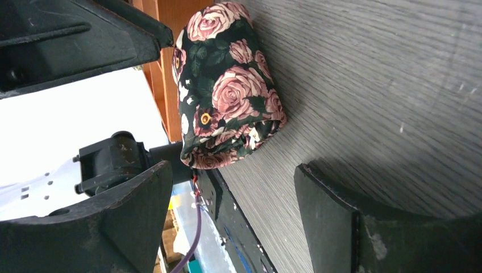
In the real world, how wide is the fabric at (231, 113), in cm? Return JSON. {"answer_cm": 5.6}
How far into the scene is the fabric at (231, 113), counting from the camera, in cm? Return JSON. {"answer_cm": 12.6}
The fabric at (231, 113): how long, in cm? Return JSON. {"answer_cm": 10.2}
